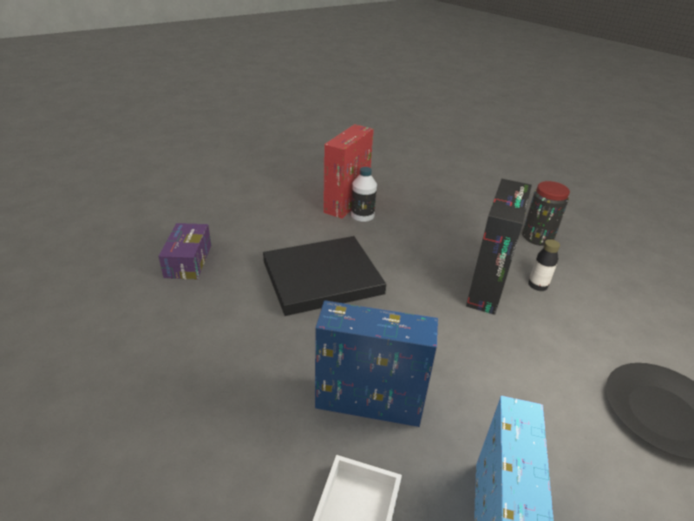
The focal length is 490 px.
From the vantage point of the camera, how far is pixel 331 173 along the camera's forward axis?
1223 mm

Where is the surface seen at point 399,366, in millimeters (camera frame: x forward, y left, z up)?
(713, -76, -155)

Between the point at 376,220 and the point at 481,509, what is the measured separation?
0.779 metres

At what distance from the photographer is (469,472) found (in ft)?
2.392

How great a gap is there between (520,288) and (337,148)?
1.739 feet

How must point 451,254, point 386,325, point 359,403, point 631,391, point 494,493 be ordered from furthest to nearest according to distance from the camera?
1. point 451,254
2. point 631,391
3. point 359,403
4. point 386,325
5. point 494,493

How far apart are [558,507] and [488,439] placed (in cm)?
14.8

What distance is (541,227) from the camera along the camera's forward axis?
1.185 metres

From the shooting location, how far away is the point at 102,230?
3.931ft

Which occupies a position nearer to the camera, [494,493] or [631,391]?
[494,493]

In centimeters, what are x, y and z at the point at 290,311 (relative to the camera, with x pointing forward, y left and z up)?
(97.7, 11.3, -10.1)

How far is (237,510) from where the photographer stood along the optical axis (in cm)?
67.2

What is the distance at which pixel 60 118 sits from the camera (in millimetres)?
1750

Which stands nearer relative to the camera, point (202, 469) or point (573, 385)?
point (202, 469)

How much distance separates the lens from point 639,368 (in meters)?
0.887

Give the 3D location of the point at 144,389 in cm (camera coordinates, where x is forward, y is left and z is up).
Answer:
(82.6, 34.2, -21.7)

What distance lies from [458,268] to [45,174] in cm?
119.0

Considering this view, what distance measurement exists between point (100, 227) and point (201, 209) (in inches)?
9.70

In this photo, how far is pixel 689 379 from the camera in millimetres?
868

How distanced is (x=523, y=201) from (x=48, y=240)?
3.501ft

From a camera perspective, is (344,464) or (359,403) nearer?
(344,464)

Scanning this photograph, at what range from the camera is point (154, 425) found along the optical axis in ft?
2.530

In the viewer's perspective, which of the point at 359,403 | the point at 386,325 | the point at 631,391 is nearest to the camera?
the point at 386,325
